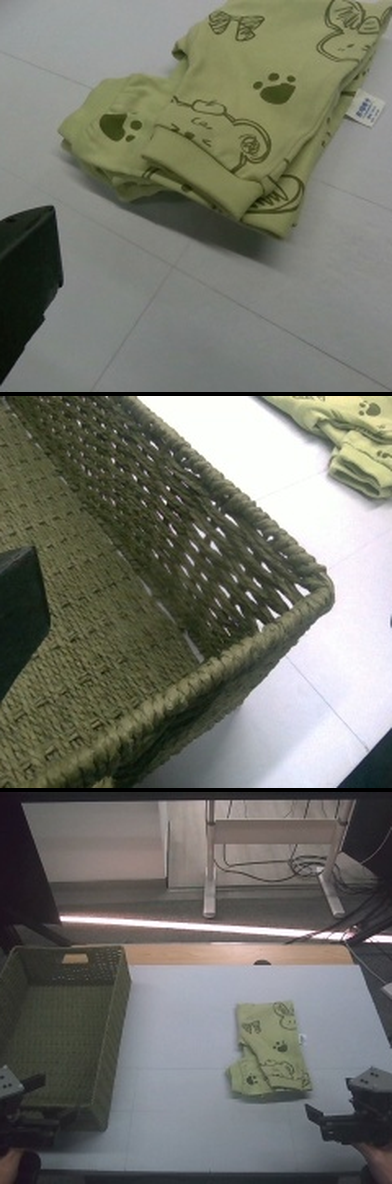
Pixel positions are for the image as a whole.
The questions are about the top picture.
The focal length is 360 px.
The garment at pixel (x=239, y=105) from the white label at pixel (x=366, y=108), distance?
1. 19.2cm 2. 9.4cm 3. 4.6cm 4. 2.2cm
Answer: 2.
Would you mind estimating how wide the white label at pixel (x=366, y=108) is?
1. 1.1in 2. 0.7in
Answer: 2.
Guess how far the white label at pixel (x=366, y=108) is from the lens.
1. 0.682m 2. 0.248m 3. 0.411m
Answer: 2.
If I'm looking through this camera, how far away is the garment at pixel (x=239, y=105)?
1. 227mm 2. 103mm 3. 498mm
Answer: 1.
